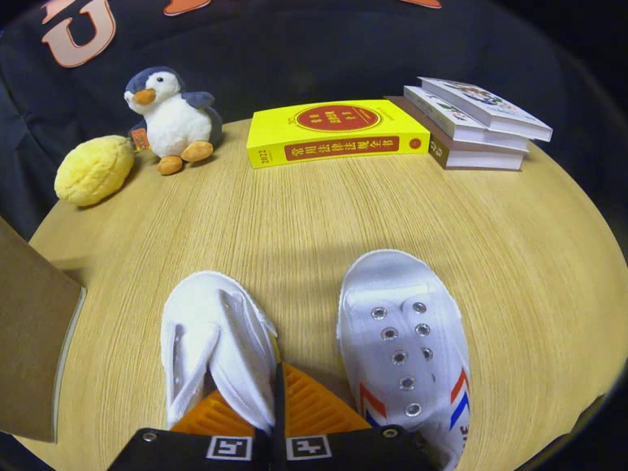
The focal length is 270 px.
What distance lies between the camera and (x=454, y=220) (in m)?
0.269

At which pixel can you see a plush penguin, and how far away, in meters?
[172,120], 0.350 meters

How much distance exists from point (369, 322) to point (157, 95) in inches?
17.77

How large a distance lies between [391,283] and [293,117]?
1.201 feet

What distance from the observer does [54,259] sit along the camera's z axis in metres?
0.285

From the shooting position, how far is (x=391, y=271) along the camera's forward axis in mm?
177

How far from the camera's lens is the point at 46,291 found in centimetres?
17.4

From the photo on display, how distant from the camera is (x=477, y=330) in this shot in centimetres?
17.9

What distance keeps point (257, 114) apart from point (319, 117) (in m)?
0.128

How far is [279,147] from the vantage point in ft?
1.143

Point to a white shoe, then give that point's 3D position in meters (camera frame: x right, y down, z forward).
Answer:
[215, 345], at (-0.046, 0.061, 0.111)

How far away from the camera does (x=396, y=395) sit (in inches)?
4.44

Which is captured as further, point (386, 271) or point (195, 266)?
point (195, 266)

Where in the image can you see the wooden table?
[243,214]

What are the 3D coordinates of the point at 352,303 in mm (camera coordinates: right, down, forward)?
(25, 49, 165)

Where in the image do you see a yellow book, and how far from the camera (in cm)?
(337, 131), 35.2 cm

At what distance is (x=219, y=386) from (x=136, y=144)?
49.8cm

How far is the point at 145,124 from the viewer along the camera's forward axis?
14.40 inches

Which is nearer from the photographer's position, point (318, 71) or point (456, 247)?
point (456, 247)

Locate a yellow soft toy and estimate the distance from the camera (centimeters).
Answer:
[94, 170], 32.8 centimeters

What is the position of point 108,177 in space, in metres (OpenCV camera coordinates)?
(-0.350, -0.129, 0.355)

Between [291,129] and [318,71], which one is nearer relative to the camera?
[291,129]
